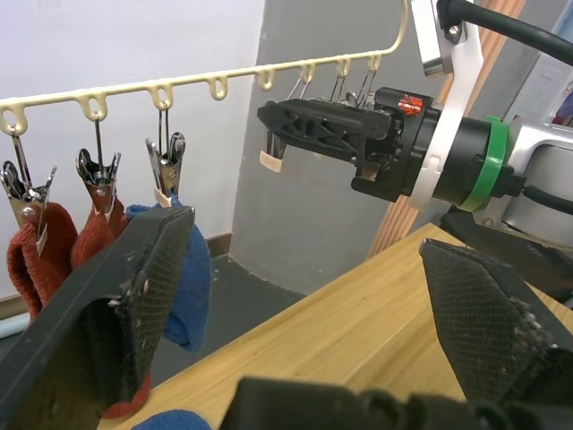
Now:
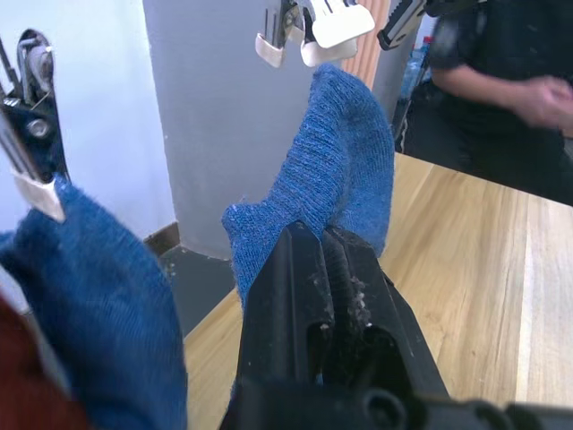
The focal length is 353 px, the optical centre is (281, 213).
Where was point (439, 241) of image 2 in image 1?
hidden
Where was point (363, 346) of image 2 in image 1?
on the gripper
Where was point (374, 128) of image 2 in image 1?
moved
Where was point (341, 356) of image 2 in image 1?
on the gripper
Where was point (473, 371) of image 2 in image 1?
out of view
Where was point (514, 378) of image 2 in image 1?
out of view
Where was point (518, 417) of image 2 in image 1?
on the gripper
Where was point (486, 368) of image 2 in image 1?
out of view
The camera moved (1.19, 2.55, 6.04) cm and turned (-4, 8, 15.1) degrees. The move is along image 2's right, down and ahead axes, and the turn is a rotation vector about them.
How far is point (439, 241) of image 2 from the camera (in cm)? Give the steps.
Same point in image 1: hidden, so can't triangulate
Estimated depth ≈ 41.1 cm
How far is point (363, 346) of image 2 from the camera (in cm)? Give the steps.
Same point in image 1: it moves with the camera, so can't triangulate
Estimated depth ≈ 6.3 cm
